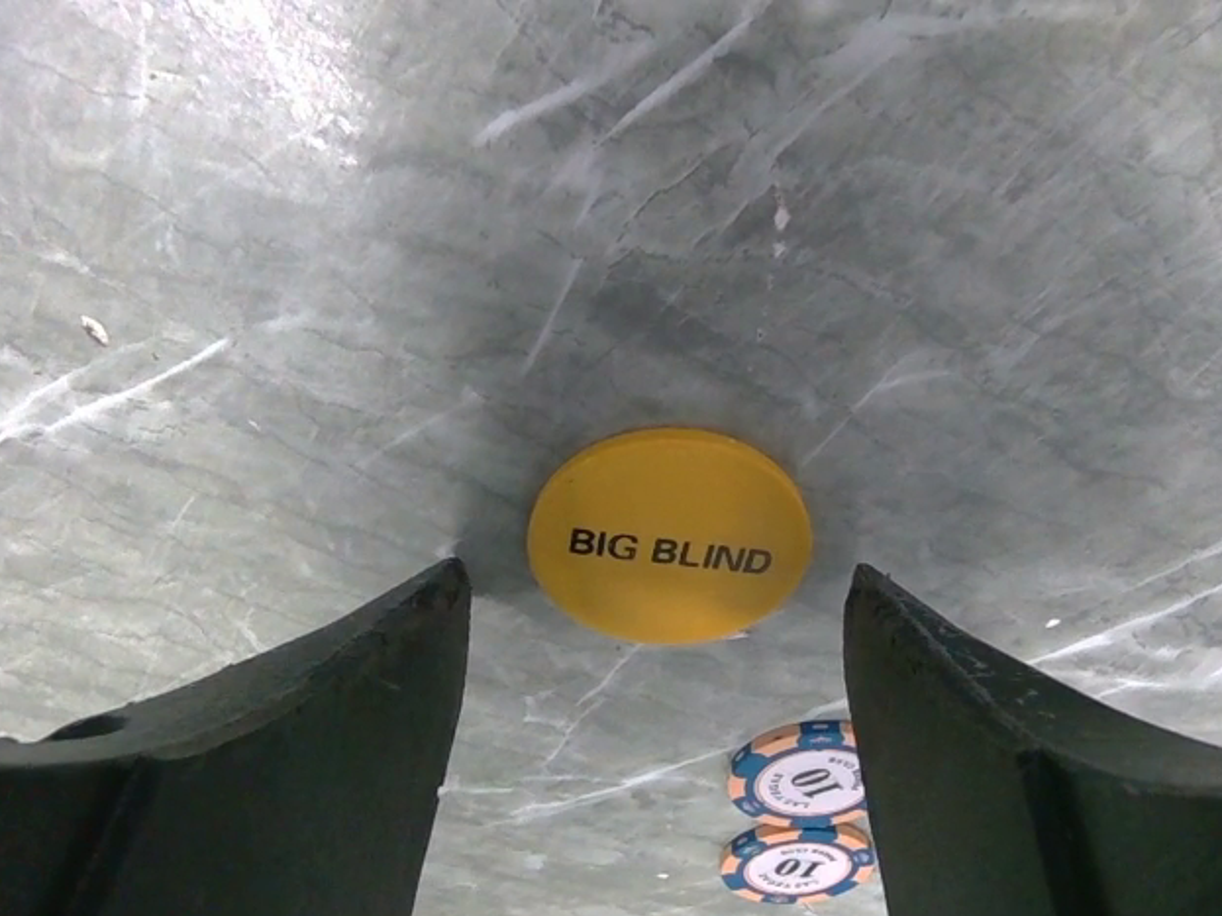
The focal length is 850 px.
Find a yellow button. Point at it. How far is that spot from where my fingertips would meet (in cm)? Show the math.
Where the fingertips would meet: at (655, 575), depth ≈ 14.9 cm
Yellow button: at (669, 536), depth ≈ 14.2 cm
Ahead = object depth - fingertip depth = 14.2 - 14.9 = -0.7 cm
Right of the fingertips ≈ 0.3 cm
Down from the fingertips ≈ -0.7 cm
Distance = sqrt(ahead^2 + right^2 + down^2) = sqrt((-0.7)^2 + 0.3^2 + (-0.7)^2) = 1.0 cm
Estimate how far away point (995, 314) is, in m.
0.122
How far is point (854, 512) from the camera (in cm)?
14.5
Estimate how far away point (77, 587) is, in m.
0.151
